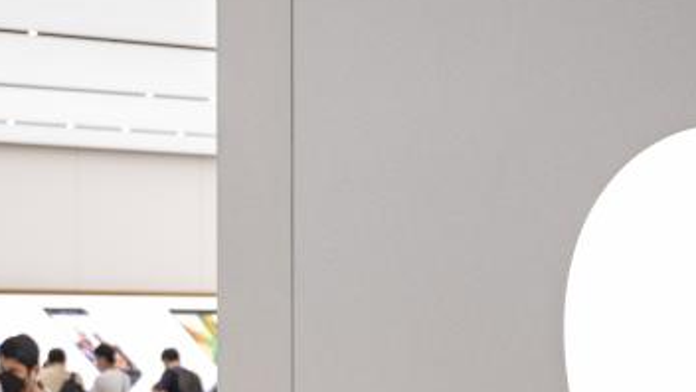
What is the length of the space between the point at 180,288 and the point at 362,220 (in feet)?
51.5

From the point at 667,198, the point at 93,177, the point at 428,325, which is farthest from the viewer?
the point at 93,177

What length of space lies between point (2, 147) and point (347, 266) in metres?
14.6

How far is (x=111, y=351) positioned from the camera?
14390mm

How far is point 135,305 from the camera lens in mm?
19078

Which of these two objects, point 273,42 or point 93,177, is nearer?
point 273,42

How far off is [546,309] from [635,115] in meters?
0.42

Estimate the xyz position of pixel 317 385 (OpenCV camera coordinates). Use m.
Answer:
(-0.07, 0.42, 3.82)

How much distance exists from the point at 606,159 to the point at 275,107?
1104 mm

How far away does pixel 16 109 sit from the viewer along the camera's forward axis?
14.9m

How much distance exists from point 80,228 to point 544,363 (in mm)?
15580

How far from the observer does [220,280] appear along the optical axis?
4.13 meters

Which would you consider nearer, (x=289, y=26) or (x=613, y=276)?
(x=613, y=276)

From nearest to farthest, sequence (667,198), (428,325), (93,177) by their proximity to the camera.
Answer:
(667,198) → (428,325) → (93,177)

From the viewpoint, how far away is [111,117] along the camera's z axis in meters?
15.7

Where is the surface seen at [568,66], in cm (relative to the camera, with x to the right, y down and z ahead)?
(40, -24, 315)

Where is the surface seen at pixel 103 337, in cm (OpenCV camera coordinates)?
(-263, 153, 1875)

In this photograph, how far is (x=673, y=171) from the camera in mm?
2925

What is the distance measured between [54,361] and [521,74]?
11468mm

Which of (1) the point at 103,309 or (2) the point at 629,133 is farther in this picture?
(1) the point at 103,309

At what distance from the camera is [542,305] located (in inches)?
126

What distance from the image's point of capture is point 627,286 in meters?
3.02

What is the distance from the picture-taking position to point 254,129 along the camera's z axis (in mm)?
4043
